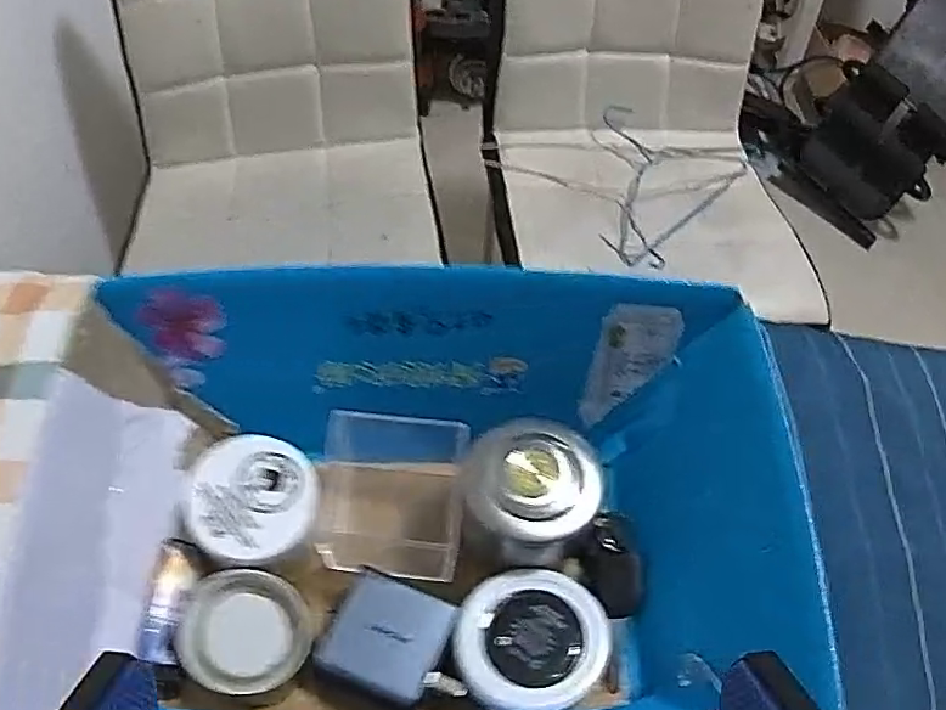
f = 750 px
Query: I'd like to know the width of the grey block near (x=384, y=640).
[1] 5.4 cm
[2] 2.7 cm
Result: 1
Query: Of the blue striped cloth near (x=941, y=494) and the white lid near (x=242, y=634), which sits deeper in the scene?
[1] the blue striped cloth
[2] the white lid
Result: 1
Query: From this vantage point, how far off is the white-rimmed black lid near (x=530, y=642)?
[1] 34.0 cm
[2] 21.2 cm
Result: 1
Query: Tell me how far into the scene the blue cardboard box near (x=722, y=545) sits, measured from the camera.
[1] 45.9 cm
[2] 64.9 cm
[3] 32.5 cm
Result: 3
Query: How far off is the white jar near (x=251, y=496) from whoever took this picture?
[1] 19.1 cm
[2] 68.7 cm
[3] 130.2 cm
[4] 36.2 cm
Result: 4
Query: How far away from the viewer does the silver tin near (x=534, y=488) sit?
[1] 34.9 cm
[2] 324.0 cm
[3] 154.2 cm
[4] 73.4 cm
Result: 1
